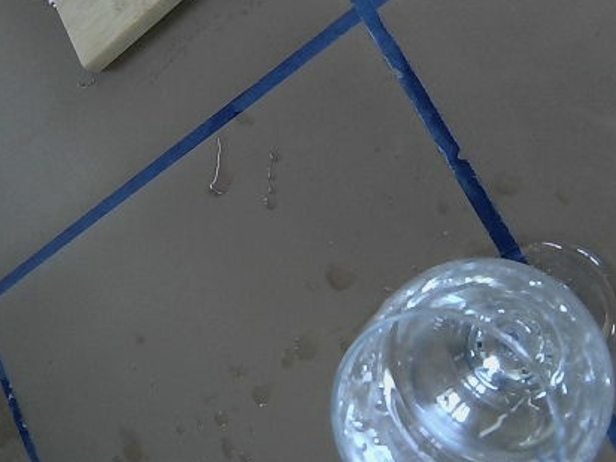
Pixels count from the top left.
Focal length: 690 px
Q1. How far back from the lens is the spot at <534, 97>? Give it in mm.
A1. 360 mm

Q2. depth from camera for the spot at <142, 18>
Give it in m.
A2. 0.452 m

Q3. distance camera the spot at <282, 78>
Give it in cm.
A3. 42.4 cm

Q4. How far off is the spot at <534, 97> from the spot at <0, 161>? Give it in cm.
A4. 40.9 cm

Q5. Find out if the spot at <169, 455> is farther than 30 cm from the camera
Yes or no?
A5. yes

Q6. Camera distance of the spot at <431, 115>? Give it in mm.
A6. 385 mm

